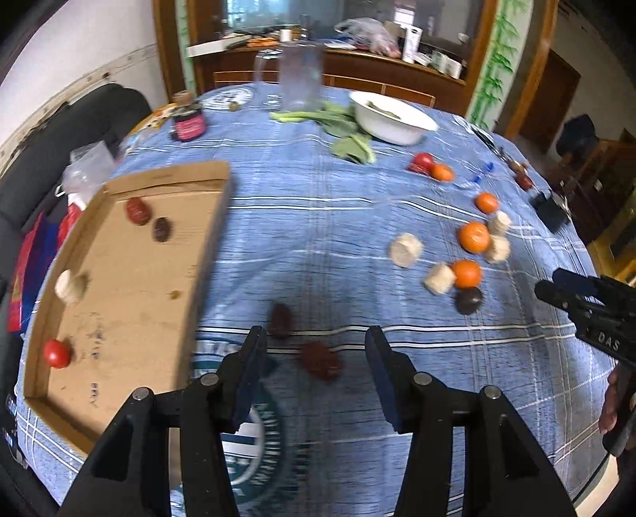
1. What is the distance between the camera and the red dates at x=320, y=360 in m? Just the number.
0.155
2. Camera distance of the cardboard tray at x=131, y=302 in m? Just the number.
0.177
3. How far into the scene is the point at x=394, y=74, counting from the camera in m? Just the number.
0.652
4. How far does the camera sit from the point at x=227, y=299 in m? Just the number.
0.184
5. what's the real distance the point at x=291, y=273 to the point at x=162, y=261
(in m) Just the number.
0.130
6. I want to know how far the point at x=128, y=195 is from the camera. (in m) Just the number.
0.249
